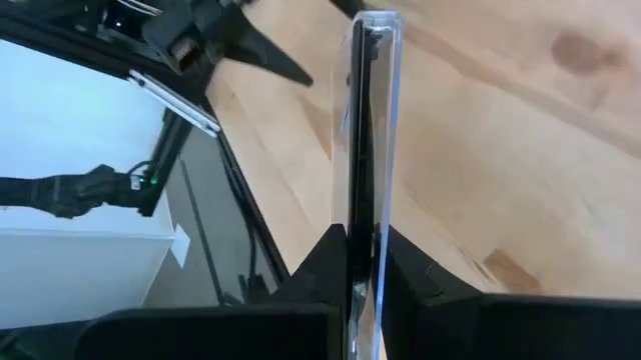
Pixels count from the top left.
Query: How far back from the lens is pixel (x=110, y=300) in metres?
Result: 3.0 meters.
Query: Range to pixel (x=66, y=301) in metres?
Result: 2.8 meters.
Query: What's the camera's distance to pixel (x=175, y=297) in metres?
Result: 2.7 meters.
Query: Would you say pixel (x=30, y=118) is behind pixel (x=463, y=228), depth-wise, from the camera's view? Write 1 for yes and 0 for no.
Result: 1
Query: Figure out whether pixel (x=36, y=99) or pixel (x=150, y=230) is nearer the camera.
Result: Pixel (x=36, y=99).
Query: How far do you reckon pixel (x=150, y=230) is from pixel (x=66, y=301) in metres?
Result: 0.9 meters.
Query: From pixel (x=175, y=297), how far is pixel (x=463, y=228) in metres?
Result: 3.0 meters.
